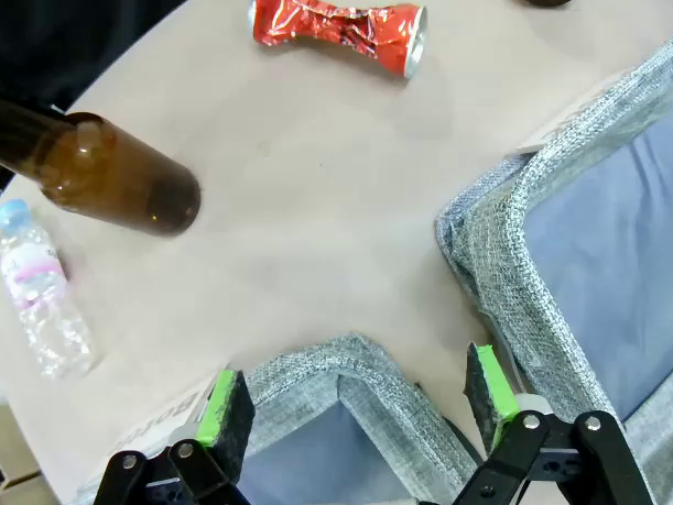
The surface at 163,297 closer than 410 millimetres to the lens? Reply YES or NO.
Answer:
YES
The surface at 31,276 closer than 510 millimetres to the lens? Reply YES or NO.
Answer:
YES
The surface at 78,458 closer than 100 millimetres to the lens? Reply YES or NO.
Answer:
NO
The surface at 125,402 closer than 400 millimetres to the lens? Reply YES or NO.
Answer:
YES
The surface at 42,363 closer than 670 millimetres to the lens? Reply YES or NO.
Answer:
YES
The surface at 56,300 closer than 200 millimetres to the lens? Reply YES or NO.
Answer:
NO
